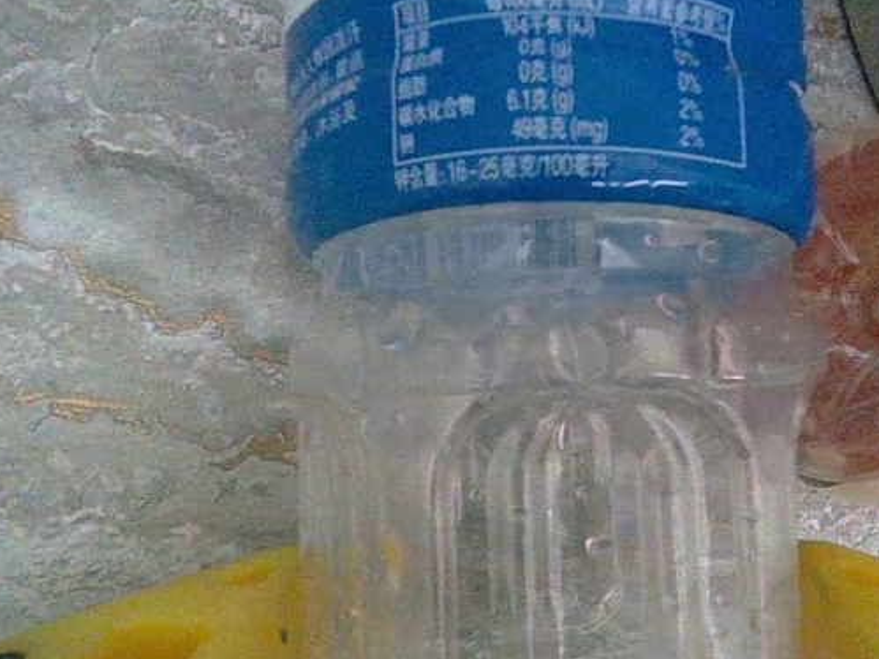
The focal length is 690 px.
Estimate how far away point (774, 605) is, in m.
0.07
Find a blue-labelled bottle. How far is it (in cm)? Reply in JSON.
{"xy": [557, 358], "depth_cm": 6.3}
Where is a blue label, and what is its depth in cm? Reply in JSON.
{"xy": [494, 50], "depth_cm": 6.2}
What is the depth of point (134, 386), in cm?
9.9
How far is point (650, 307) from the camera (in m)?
0.06
